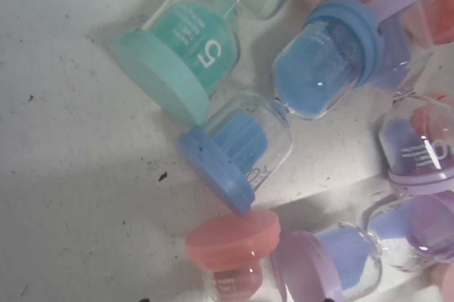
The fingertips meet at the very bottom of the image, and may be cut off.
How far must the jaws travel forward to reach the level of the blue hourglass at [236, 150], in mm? 33 mm.
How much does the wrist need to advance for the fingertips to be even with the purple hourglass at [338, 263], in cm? 2.0 cm.
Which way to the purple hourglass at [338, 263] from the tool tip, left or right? Right.
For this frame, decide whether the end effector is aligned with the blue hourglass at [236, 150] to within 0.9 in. No.
